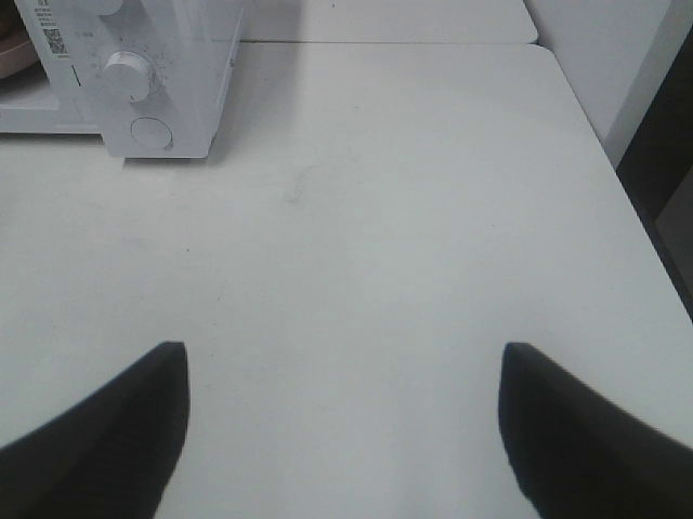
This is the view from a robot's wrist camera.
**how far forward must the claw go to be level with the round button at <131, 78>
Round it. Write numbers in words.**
Thirty-five centimetres

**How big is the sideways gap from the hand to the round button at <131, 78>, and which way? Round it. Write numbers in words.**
Sixteen centimetres to the left

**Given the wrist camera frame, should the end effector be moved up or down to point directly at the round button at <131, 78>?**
Up

